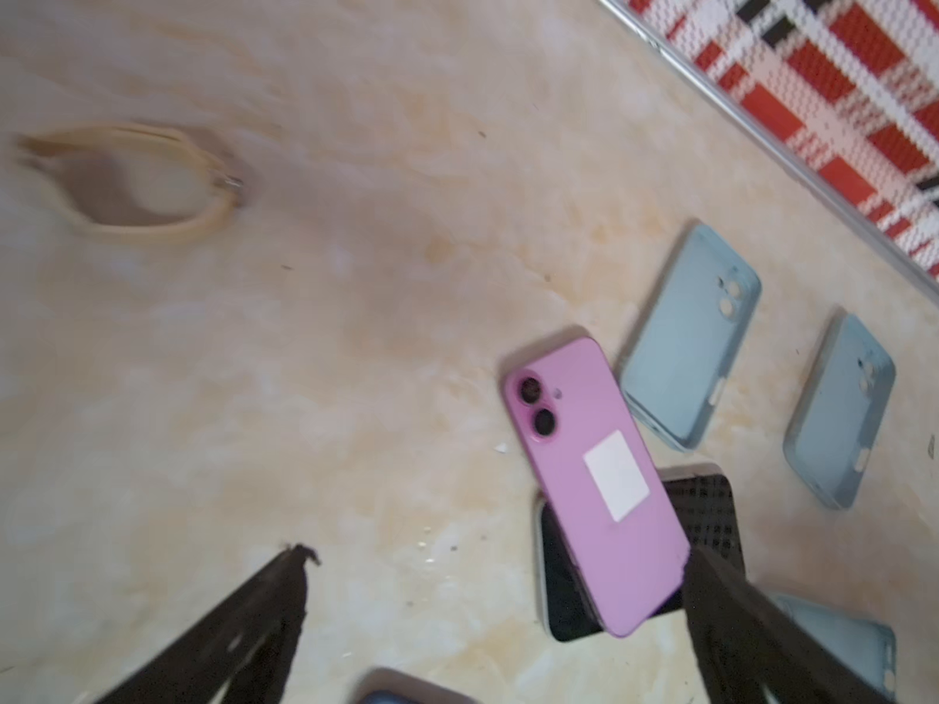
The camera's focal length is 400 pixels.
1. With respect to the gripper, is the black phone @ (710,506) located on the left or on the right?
Right for the black phone @ (710,506).
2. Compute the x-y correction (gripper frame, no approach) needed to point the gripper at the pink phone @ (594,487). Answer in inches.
To line the gripper up with the pink phone @ (594,487) in its own frame, it should move 2.3 inches right and 3.1 inches down.
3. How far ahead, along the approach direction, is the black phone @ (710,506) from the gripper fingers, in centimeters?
12.6 centimeters or so.
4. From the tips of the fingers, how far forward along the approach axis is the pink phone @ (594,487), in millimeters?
That'd be 106 millimeters.
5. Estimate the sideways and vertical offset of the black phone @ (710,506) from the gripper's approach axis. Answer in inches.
The gripper should go 5.6 inches right and 4.6 inches down.
